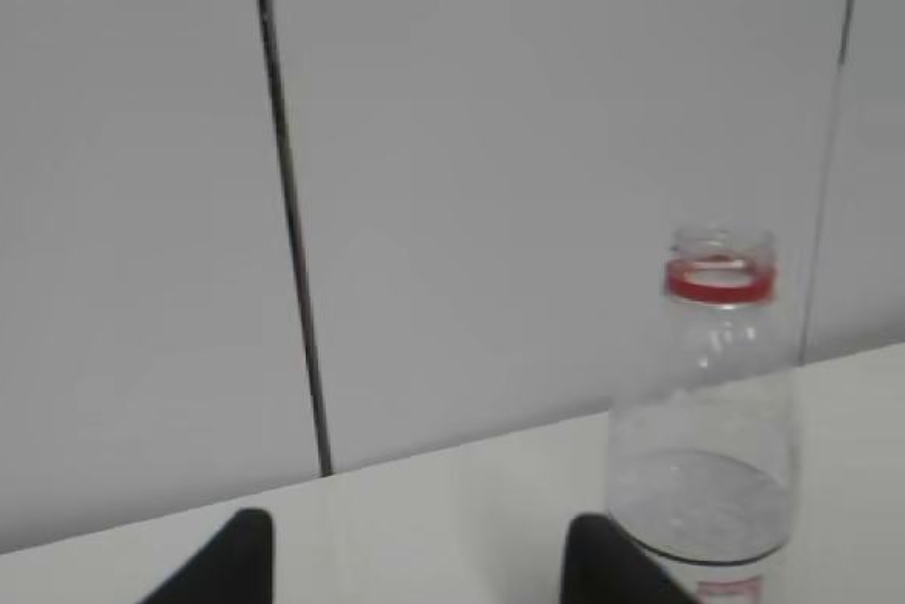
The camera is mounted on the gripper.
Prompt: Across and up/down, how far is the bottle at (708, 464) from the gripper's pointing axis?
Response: Right: 8.8cm and down: 4.2cm

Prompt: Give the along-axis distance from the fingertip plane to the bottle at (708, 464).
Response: Around 10.6cm

